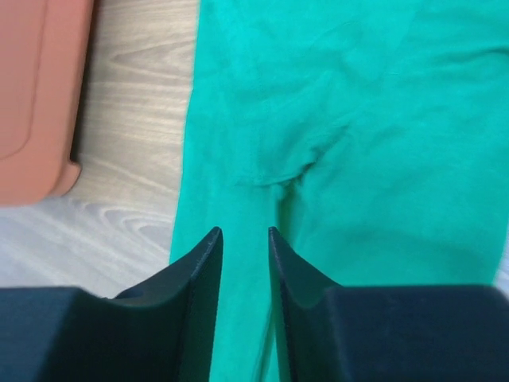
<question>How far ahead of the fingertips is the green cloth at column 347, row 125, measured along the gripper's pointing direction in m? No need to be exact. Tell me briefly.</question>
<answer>About 0.09 meters.</answer>
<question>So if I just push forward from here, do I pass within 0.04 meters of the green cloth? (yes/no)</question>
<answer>no</answer>
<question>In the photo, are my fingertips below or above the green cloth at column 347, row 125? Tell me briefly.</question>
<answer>The fingertips appear below the green cloth at column 347, row 125 in the photo.</answer>
